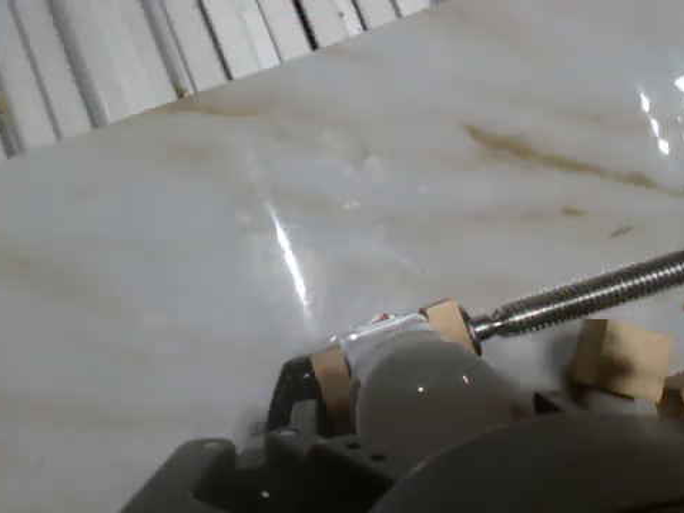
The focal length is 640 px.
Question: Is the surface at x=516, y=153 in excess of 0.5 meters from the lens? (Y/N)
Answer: N.

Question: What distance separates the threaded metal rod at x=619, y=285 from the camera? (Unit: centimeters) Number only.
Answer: 31.9

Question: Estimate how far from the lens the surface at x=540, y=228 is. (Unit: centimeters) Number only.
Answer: 32.1

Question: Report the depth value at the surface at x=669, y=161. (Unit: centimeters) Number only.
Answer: 32.7

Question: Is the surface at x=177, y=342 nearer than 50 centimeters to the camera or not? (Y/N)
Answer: Y.

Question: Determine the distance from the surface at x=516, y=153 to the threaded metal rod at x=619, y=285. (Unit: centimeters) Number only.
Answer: 8.1

